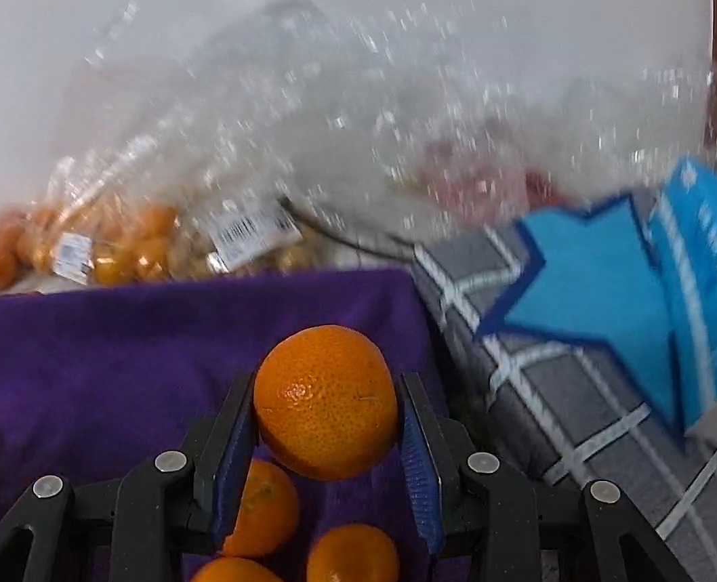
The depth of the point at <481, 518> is 0.068 m.
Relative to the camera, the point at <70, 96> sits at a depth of 0.288 m.
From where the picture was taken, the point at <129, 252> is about 0.269 m away.
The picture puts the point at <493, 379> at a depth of 0.152 m.
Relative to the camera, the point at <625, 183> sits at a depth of 0.264 m.
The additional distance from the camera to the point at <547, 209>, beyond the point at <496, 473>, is 0.146 m.
